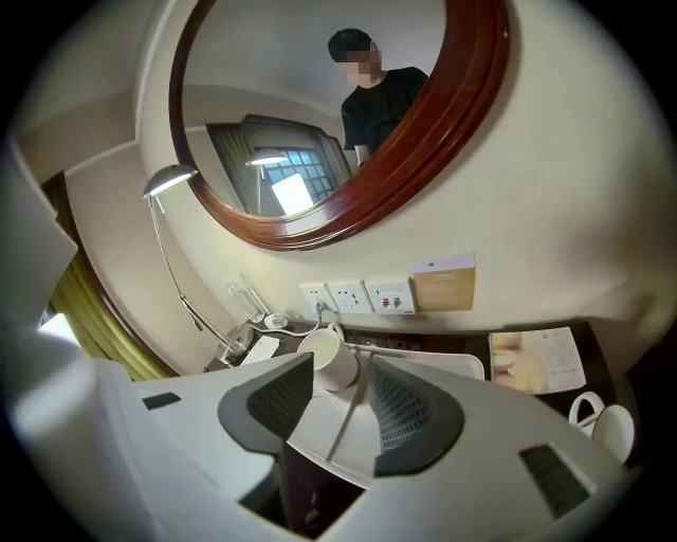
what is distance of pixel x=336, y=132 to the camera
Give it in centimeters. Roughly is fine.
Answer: Pixel x=336, y=132 sits about 17 cm away.
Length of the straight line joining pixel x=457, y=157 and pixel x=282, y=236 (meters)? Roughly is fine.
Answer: roughly 0.31 m
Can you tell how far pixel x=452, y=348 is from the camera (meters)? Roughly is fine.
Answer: I'd estimate 0.25 m.
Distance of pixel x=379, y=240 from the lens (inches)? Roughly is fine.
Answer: Estimated at 10 in.
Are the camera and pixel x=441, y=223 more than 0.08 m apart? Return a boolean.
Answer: True
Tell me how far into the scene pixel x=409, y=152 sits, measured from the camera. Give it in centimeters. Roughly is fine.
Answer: The camera is 15 cm from pixel x=409, y=152.
